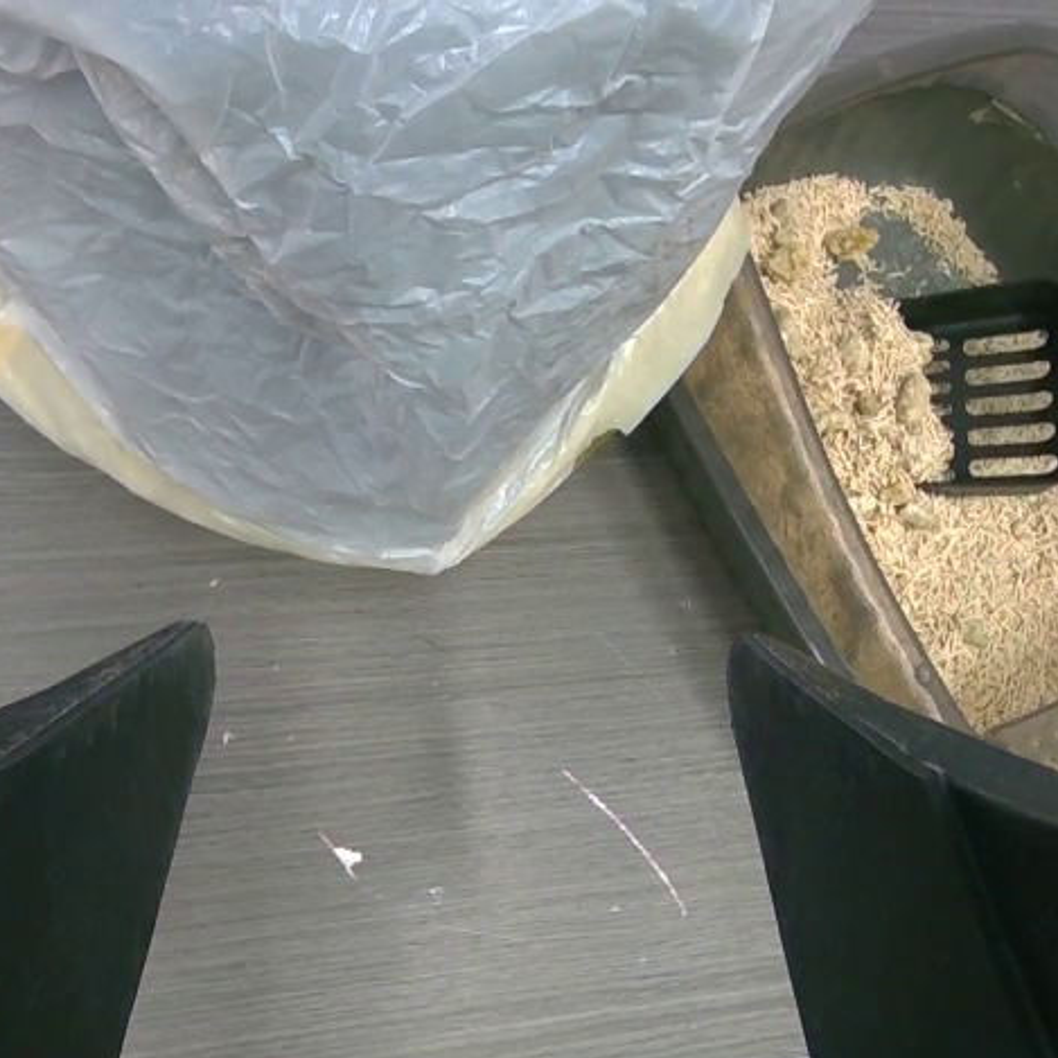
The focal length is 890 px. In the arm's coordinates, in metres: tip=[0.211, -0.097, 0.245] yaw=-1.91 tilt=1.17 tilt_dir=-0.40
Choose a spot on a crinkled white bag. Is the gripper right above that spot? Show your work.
Crinkled white bag: at (323, 265)
Going straight down, the gripper lands at: (382, 740)
Error right in the picture ≈ -0.027 m
Error up in the picture ≈ 0.067 m
Picture right, in the arm's axes = (cos(yaw), sin(yaw)) = (cos(-1.91), sin(-1.91)) = (-0.333, -0.943)
Picture up, in the arm's axes = (-sin(yaw), cos(yaw)) = (0.943, -0.333)
Move = error right * picture right + error up * picture up = -0.027 * (-0.333, -0.943) + 0.067 * (0.943, -0.333) = (0.072, 0.003) m
New position = tip + move = (0.211, -0.097) + (0.072, 0.003) = (0.283, -0.094) m
Length of the move = sqrt(0.072^2 + 0.003^2) = 0.072 m
Lined up (within 0.02 m)? 0.072 >= 0.02, so no
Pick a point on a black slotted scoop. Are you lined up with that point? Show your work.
Black slotted scoop: at (1018, 384)
Going straight down, the gripper lands at: (382, 740)
Error right in the picture ≈ 0.279 m
Error up in the picture ≈ 0.160 m
Picture right, in the arm's axes = (cos(yaw), sin(yaw)) = (cos(-1.91), sin(-1.91)) = (-0.333, -0.943)
Picture up, in the arm's axes = (-sin(yaw), cos(yaw)) = (0.943, -0.333)
Move = error right * picture right + error up * picture up = 0.279 * (-0.333, -0.943) + 0.160 * (0.943, -0.333) = (0.058, -0.316) m
New position = tip + move = (0.211, -0.097) + (0.058, -0.316) = (0.269, -0.413) m
Length of the move = sqrt(0.058^2 + (-0.316)^2) = 0.321 m
Lined up (within 0.02 m)? 0.321 >= 0.02, so no
